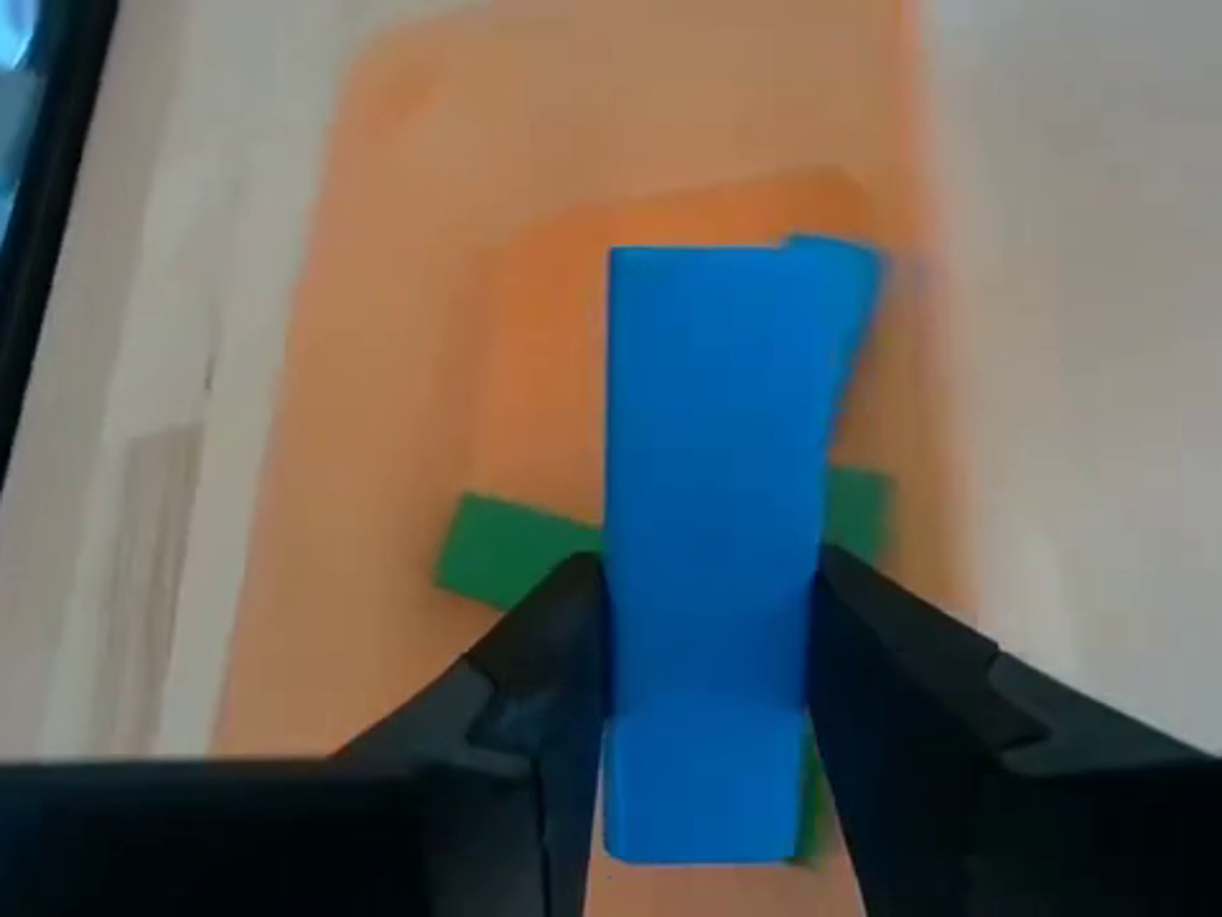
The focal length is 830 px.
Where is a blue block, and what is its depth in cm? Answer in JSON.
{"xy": [739, 319], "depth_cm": 8.8}
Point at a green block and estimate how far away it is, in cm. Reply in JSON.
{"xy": [512, 538], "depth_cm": 19.5}
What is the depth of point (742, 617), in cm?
9.4
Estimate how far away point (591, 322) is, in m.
0.226
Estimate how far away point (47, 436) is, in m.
0.293
